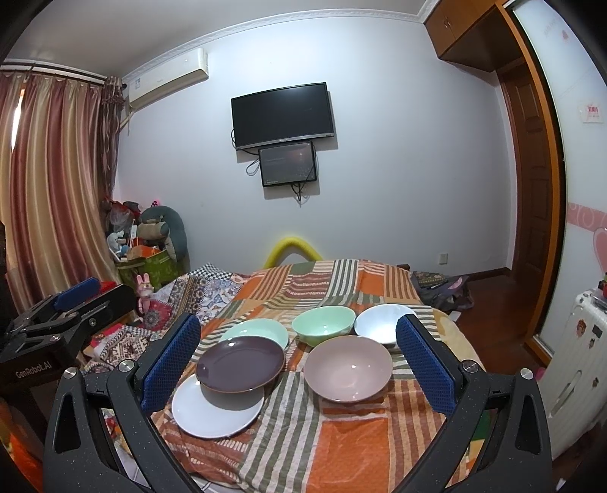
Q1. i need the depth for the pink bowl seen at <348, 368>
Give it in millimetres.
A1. 413 mm.

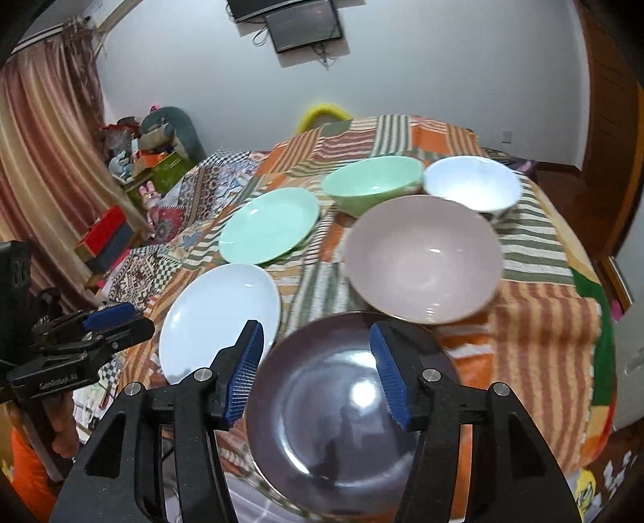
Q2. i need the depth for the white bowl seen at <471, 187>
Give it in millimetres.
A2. 311 mm.

